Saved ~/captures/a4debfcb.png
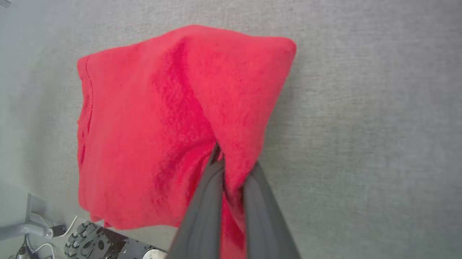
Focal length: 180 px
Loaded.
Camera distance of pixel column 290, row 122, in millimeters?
137 mm
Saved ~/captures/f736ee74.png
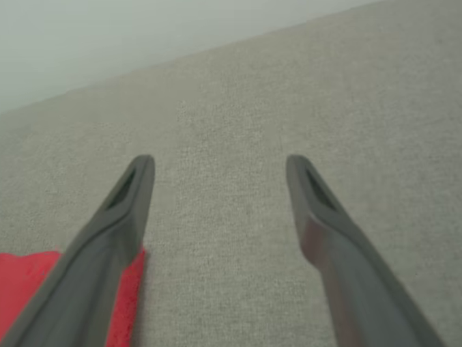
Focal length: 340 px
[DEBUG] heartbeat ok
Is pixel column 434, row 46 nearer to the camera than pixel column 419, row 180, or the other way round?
pixel column 419, row 180
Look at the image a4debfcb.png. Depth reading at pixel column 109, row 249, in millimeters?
461 mm
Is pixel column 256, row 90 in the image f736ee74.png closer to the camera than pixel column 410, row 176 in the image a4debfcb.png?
no
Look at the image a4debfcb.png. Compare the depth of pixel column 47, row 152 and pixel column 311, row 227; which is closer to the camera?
pixel column 311, row 227
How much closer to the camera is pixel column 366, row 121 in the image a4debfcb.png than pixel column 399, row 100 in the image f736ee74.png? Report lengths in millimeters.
159 mm
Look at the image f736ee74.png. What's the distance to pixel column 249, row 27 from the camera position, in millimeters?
631 mm
